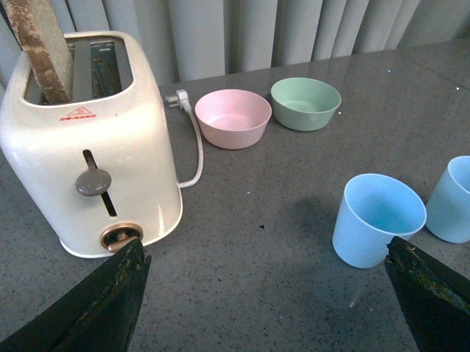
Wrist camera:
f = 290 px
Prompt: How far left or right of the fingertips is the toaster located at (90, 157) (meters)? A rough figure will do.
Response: 0.12 m left

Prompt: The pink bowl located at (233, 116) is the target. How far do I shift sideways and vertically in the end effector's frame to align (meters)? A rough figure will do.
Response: 0.01 m left, then 0.09 m down

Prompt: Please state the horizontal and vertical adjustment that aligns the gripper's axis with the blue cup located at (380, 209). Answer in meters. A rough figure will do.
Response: 0.15 m right, then 0.12 m down

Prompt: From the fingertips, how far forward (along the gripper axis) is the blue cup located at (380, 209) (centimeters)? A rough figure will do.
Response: 18 cm

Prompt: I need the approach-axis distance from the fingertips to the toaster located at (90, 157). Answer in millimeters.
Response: 119 mm

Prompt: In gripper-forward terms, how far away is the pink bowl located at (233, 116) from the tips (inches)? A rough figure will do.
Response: 16 in

